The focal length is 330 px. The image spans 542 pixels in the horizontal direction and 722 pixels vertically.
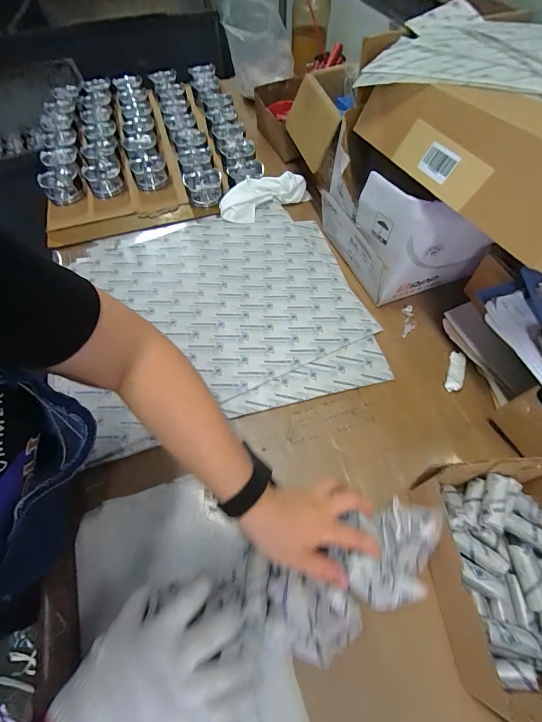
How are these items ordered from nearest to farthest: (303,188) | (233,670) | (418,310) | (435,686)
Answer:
(233,670) → (435,686) → (418,310) → (303,188)

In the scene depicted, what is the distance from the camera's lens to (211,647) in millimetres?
295

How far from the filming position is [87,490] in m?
0.450

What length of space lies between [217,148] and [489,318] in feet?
2.511

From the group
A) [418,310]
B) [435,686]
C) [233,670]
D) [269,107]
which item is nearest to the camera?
[233,670]

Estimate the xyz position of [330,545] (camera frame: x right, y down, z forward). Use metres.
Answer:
(0.059, 0.184, 0.333)

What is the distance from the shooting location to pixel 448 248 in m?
0.484

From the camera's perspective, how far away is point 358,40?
101.7 cm

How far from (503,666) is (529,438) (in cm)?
23.9

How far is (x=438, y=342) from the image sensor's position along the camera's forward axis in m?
0.552

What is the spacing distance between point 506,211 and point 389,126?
22.6cm

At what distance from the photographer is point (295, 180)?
0.745 metres

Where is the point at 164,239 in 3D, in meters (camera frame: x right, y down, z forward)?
(-0.221, -0.252, 0.692)

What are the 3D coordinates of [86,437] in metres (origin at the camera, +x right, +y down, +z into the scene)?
(-0.163, 0.068, 0.295)

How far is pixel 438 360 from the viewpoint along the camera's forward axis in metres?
0.537

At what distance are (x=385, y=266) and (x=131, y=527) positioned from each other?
52.6cm

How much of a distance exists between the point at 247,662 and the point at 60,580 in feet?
0.793

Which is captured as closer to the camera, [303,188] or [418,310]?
[418,310]

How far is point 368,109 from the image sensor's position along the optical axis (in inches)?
18.97

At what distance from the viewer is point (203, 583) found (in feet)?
1.112

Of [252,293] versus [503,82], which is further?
[252,293]

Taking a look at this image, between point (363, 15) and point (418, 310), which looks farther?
point (363, 15)

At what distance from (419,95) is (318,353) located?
360 mm
